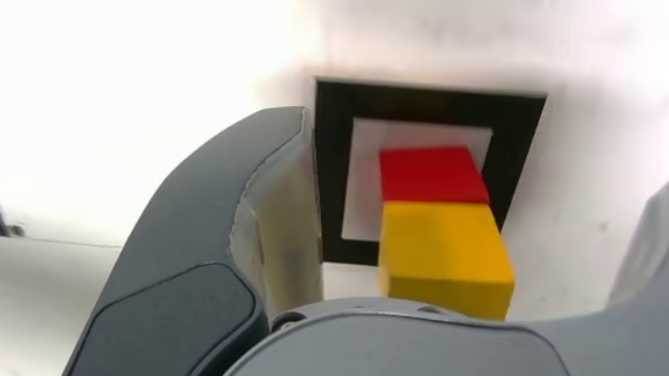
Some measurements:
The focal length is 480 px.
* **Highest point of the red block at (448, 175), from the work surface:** 3.8 centimetres
